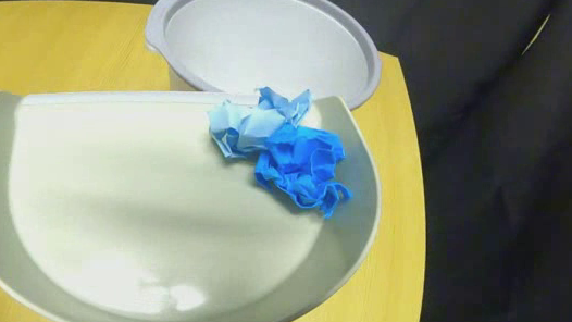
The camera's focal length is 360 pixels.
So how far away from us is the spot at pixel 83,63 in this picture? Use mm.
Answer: 558
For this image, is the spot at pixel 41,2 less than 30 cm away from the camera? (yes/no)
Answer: No
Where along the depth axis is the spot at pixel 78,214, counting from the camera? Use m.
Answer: 0.141
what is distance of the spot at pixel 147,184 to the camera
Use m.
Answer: 0.160
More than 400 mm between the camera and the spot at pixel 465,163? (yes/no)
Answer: Yes
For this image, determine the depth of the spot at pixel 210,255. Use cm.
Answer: 15.3
